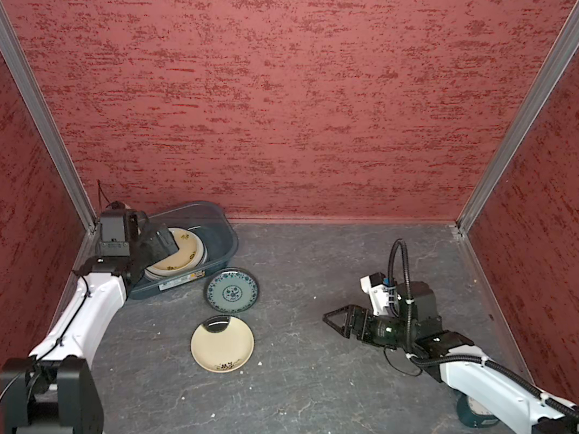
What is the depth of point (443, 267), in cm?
114.6
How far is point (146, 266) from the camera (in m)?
0.79
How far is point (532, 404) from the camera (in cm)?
47.9
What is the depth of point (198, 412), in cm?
86.3
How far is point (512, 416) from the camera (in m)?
0.50
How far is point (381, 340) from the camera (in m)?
0.76
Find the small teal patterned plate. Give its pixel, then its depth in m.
(233, 290), 1.076 m
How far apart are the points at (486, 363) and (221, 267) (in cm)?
70.4
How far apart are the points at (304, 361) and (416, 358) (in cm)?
34.7
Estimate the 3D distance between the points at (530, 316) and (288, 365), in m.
0.63
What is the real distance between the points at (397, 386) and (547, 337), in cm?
38.4
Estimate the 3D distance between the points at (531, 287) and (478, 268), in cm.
23.2
